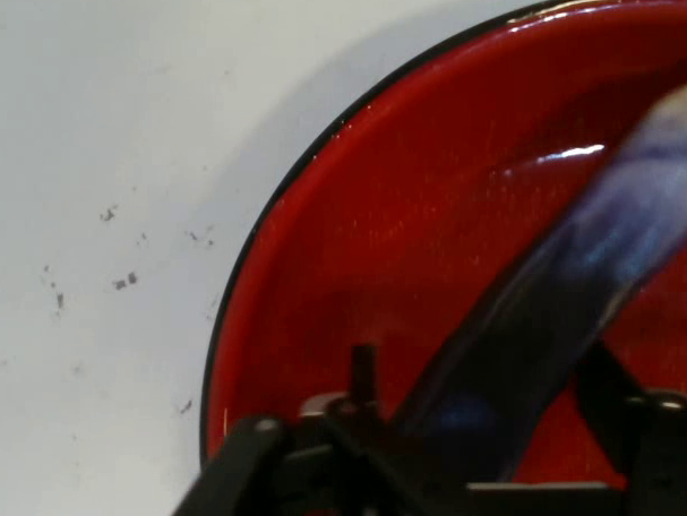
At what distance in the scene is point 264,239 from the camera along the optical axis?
7.62 inches

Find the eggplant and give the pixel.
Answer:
[577, 291]

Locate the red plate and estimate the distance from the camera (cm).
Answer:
[362,244], 21.7 cm

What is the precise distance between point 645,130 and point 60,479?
221mm

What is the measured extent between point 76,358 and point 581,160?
0.182 metres

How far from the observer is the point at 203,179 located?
0.235 m

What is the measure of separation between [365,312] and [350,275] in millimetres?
14

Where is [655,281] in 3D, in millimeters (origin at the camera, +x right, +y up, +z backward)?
(94, -7, -208)

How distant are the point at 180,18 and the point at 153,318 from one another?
0.104 m

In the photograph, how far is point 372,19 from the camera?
0.737 ft

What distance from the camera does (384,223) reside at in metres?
0.216

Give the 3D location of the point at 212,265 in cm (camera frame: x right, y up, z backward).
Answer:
(-4.5, -0.3, -23.5)

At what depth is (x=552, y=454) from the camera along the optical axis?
0.214 metres

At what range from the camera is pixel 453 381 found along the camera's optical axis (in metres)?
0.183

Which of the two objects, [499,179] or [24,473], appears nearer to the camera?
[499,179]

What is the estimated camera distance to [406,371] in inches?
8.71

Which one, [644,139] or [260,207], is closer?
[644,139]

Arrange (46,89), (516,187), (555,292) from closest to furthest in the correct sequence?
(555,292) < (516,187) < (46,89)

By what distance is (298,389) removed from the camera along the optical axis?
0.218m
